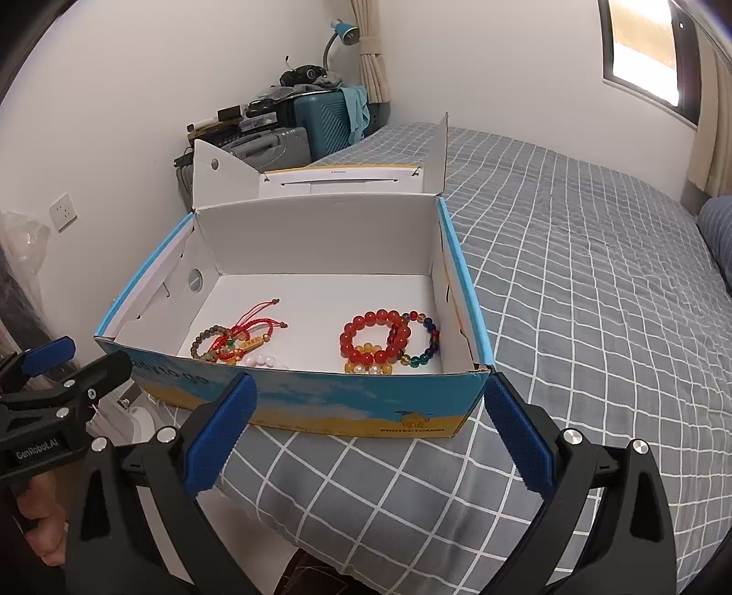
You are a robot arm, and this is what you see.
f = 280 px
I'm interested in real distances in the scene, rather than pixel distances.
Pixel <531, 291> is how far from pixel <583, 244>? 26.5cm
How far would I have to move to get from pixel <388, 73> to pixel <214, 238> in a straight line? 123.1cm
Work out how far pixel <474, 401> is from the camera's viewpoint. 17.2cm
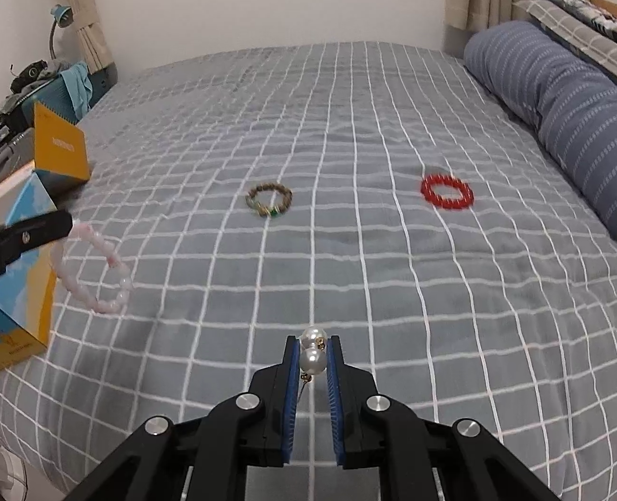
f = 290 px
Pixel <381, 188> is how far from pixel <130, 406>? 36.3cm
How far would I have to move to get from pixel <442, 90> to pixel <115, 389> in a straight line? 94.1cm
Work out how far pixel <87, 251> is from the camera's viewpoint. 31.6cm
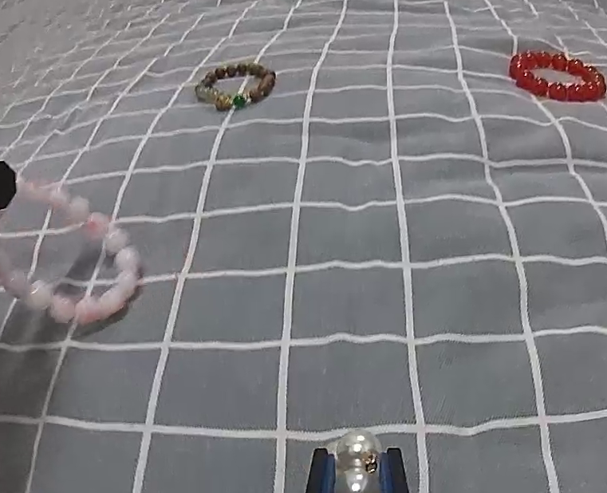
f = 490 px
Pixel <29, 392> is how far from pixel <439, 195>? 21.0cm
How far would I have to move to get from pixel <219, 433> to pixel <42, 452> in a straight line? 7.6cm
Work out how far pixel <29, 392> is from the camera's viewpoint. 18.4cm
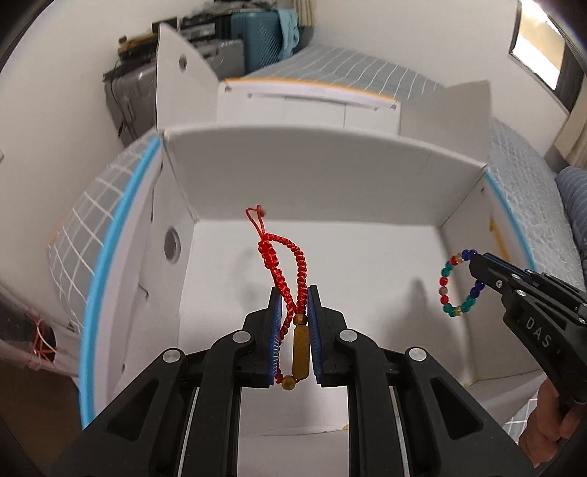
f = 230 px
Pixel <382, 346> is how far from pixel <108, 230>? 24.0cm
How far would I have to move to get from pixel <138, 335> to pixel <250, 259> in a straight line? 13.4cm
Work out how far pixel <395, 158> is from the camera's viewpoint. 18.2cm
